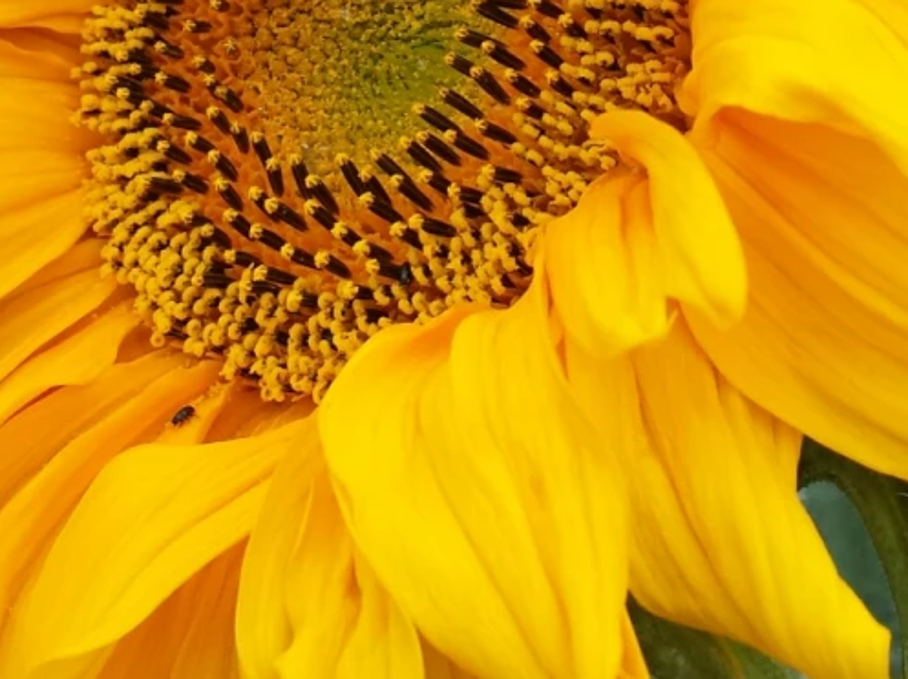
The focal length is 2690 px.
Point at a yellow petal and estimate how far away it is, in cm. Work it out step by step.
Position in the image: (733, 522)
Edge pixels: (634, 355), (824, 676)
Apparent size = sqrt((824 - 634)^2 + (676 - 355)^2) = 373 px
Physical size ≈ 5.0 cm
Distance = focal length * physical size / apparent size = 2690 * 5.0 / 373 = 36.1 cm
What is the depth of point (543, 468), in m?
0.363
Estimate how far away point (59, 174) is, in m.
0.477
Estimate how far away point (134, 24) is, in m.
0.486
